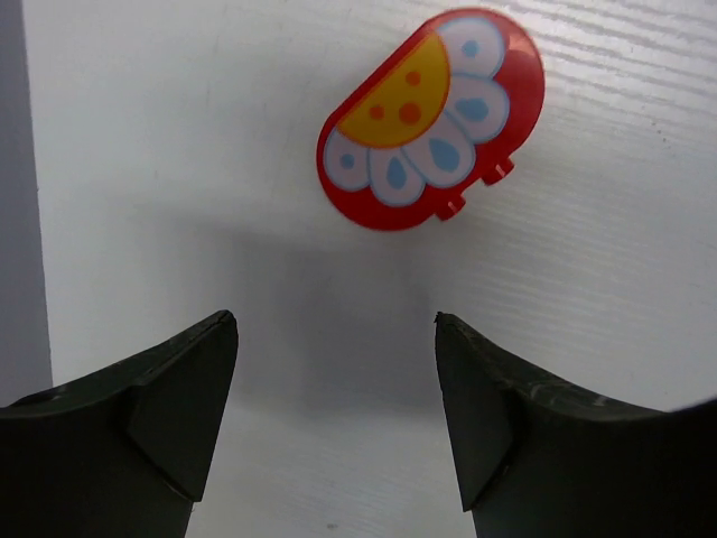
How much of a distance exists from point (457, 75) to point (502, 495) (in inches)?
3.67

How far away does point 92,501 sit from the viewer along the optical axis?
2.74 inches

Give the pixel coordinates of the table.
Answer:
(146, 168)

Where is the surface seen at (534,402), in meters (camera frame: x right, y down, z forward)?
(0.031, 0.022, 0.073)

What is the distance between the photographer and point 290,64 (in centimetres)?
14.3

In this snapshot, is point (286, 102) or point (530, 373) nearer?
point (530, 373)

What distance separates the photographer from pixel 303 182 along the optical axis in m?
0.157

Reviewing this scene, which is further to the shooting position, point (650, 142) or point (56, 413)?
point (650, 142)

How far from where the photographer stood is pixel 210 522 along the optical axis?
0.795ft

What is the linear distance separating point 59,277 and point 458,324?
17.7cm

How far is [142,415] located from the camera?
0.276ft

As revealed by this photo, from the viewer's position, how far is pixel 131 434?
80 mm

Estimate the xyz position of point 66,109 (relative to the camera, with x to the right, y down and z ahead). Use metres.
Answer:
(-0.107, -0.062, 0.165)

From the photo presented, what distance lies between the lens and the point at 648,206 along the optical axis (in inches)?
5.45

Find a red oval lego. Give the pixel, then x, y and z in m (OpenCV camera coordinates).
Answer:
[433, 119], at (0.021, -0.039, 0.111)

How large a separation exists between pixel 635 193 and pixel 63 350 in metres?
0.252

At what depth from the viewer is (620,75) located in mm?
127

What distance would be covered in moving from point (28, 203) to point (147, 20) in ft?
0.317

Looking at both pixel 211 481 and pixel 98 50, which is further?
pixel 211 481
